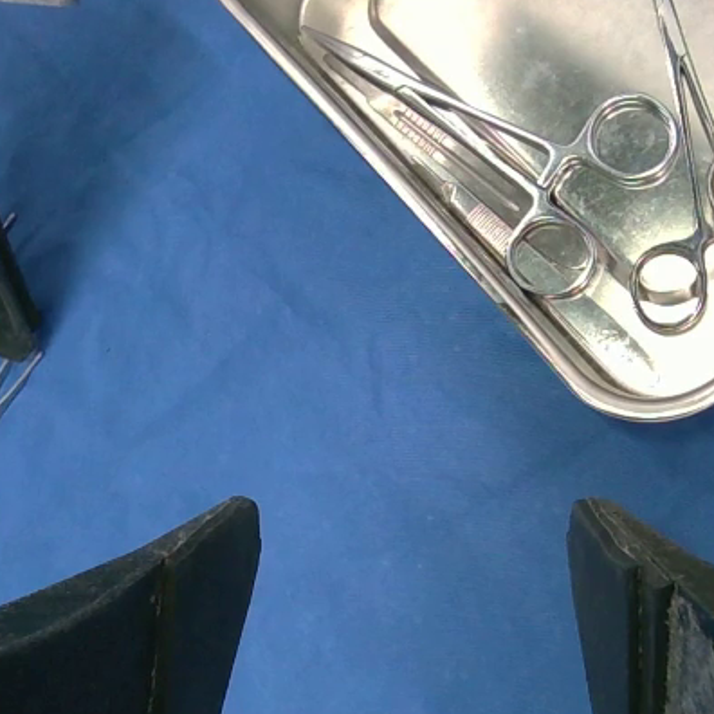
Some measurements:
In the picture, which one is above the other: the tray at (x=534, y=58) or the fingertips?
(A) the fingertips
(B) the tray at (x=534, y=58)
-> (B) the tray at (x=534, y=58)
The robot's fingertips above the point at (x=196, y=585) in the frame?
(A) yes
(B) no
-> (A) yes
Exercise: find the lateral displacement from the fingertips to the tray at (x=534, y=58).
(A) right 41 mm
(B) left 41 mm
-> (A) right 41 mm
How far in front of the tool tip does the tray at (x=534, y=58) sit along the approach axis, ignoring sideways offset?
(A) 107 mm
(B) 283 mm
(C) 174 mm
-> (C) 174 mm
